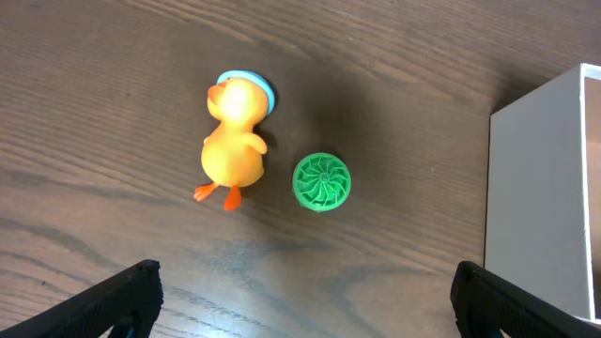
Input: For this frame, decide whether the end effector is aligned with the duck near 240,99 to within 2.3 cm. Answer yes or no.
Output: no
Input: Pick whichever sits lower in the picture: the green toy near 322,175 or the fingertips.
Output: the fingertips
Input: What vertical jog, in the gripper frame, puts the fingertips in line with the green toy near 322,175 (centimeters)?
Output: down 4.9
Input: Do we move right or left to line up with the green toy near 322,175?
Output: right
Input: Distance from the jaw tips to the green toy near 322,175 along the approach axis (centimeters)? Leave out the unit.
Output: 16.5
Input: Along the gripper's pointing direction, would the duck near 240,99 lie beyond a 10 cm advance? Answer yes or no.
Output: yes
